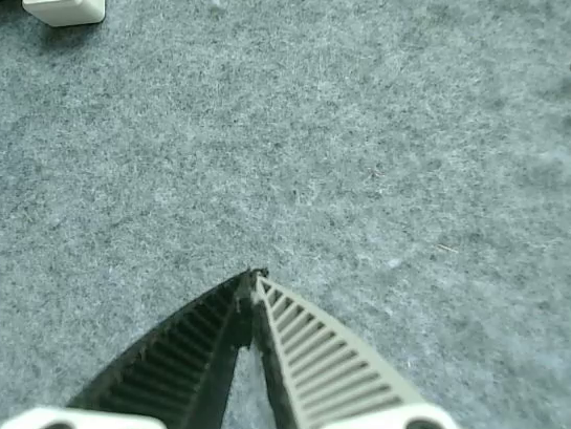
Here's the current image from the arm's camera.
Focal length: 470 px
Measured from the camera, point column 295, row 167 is 18 cm away.
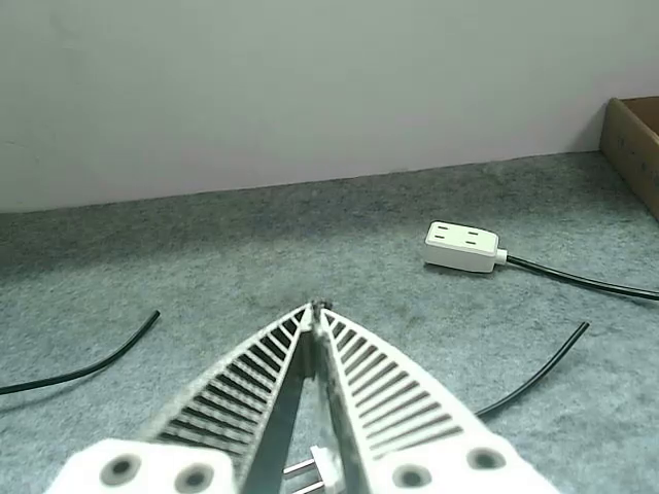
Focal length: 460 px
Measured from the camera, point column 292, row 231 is 41 cm away.
